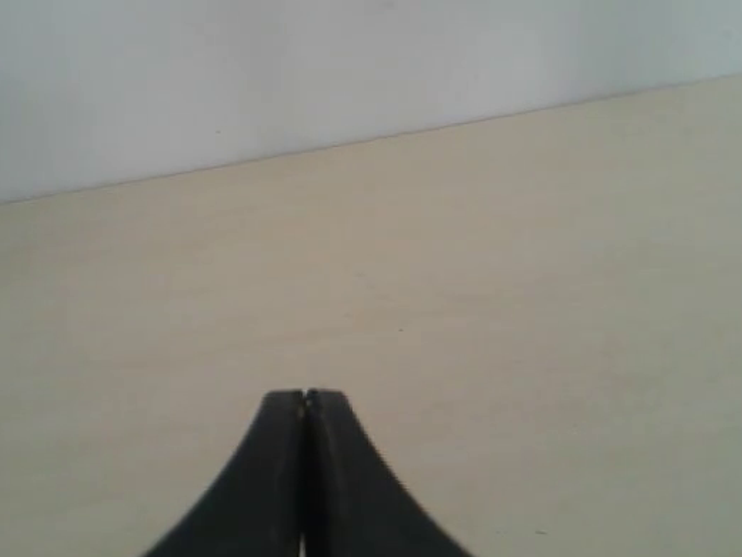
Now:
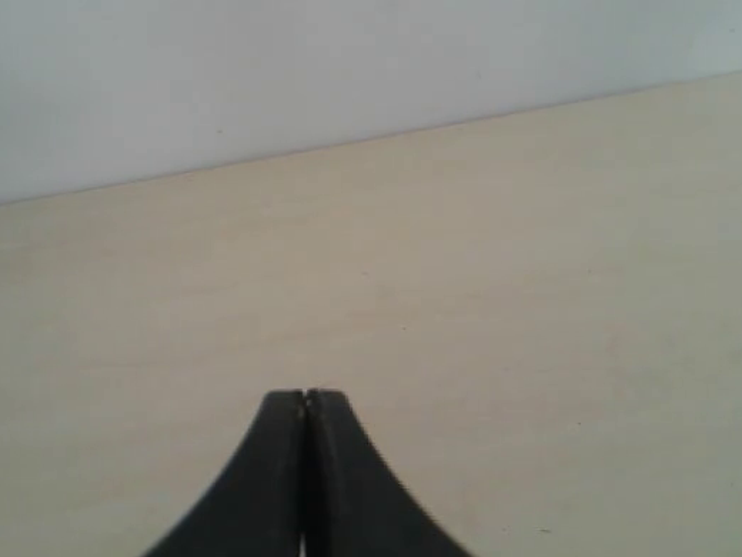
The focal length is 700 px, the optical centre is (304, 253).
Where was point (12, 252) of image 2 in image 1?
[10, 251]
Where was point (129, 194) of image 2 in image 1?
[127, 194]
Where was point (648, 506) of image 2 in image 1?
[646, 509]
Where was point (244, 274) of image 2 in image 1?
[243, 275]
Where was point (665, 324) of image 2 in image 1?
[664, 327]
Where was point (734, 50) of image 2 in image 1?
[734, 52]
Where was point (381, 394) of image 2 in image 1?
[379, 396]
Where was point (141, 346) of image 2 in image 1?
[139, 346]
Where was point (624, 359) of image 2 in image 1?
[622, 361]
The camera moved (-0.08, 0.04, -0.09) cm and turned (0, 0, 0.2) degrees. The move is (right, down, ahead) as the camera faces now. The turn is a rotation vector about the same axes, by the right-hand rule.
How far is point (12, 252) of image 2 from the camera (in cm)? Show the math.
Match in image 1: (10, 251)
Lens distortion: small
Corrected for the turn = (10, 251) rotated by (0, 0, -0.2) degrees = (10, 252)
Parallax in x = 10 − 12 = -2 px, too small to triangulate
Depth by eye ≈ 60.2 cm
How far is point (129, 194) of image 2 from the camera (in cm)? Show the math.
Match in image 1: (127, 194)
Lens distortion: small
Corrected for the turn = (127, 194) rotated by (0, 0, -0.2) degrees = (127, 195)
Parallax in x = 127 − 129 = -2 px, too small to triangulate
Depth by eye ≈ 66.3 cm
